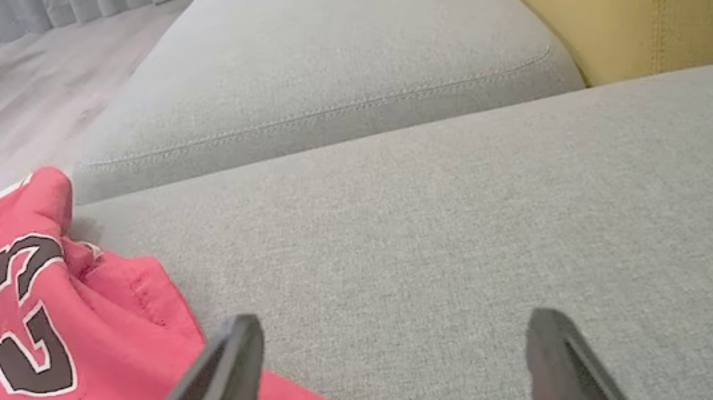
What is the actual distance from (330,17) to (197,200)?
18.74 inches

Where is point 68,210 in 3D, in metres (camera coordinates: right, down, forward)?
(-0.178, 0.007, 0.415)

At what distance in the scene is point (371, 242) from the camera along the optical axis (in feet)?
1.085

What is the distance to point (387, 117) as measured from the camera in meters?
0.668

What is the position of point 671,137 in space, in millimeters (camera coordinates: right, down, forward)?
(179, -36, 372)

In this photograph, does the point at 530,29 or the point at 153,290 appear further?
the point at 530,29

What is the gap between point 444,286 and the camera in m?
0.286

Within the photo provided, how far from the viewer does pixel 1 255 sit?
33.0cm

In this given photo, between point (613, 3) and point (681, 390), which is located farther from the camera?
point (613, 3)

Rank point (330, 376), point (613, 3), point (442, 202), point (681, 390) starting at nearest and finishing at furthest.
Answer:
point (681, 390) < point (330, 376) < point (442, 202) < point (613, 3)

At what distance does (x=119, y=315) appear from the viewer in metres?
0.284

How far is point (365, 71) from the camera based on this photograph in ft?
2.287

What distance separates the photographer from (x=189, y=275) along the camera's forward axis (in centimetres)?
34.2

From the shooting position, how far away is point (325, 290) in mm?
303

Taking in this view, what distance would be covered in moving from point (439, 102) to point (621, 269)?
414 millimetres

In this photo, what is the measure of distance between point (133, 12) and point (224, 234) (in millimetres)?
3678

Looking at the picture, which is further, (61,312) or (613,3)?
(613,3)

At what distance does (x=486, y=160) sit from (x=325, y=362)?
179 mm

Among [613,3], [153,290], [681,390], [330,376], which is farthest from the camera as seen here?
[613,3]

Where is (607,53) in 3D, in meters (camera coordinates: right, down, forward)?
(0.249, -0.145, 0.662)

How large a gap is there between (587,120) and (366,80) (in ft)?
1.016

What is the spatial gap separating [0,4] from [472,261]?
4.196 metres

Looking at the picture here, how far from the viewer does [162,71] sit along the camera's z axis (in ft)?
2.772
